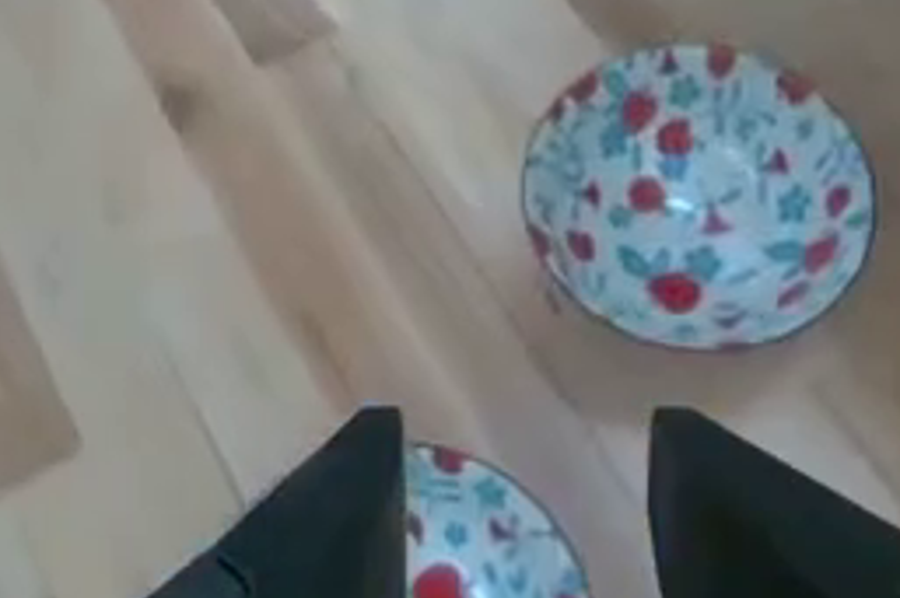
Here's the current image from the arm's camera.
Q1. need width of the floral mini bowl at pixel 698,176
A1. Approx. 0.121m.

